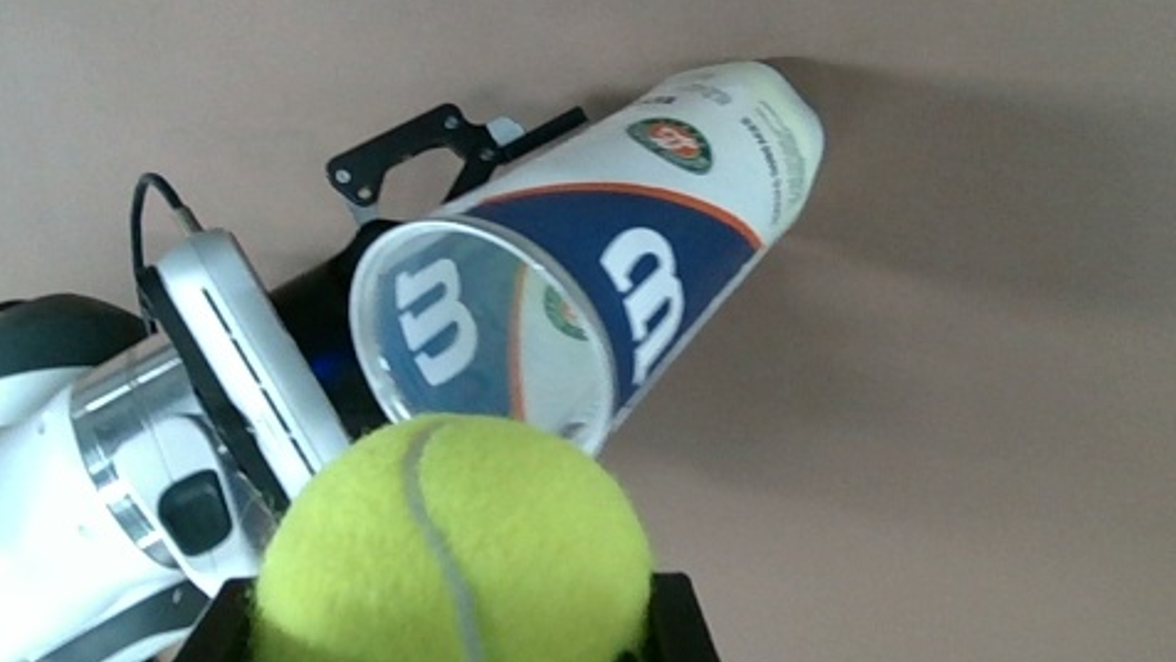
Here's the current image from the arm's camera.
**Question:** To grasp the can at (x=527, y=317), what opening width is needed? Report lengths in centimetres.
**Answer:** 6.9 centimetres

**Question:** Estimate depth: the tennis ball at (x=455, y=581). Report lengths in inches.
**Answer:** 5.0 inches

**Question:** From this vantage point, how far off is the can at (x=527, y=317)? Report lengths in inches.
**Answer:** 12.6 inches

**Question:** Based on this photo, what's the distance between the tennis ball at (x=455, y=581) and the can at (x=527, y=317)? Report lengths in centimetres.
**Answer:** 19.5 centimetres

